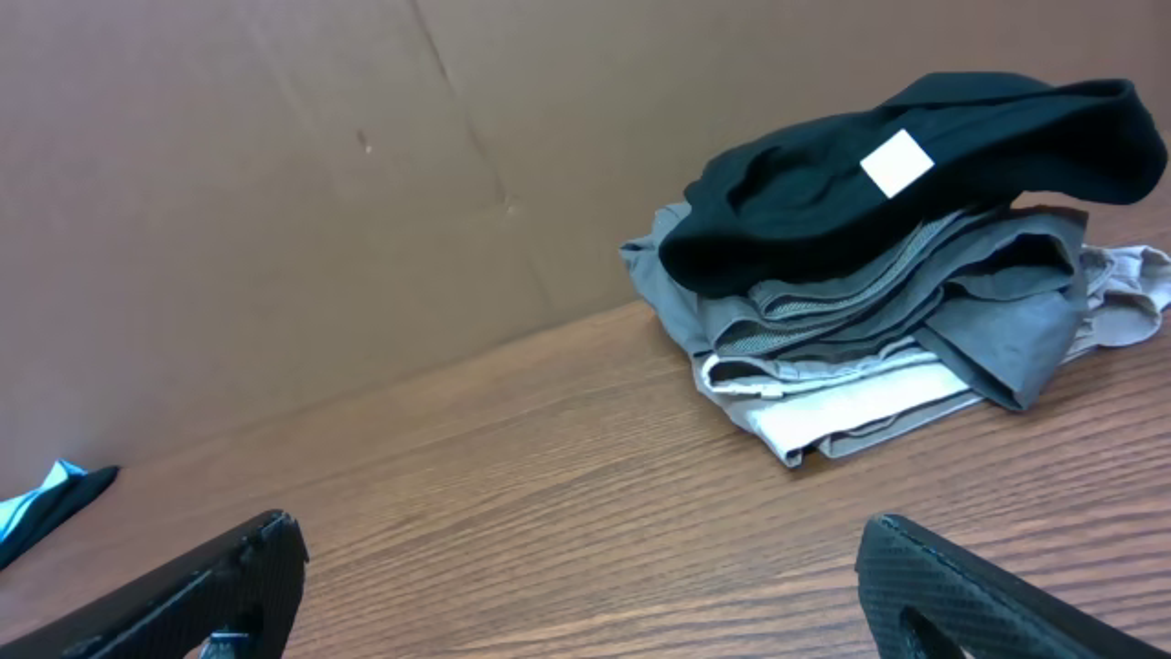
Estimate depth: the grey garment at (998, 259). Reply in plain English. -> I'd say 314 mm.
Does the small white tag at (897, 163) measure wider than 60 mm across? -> No
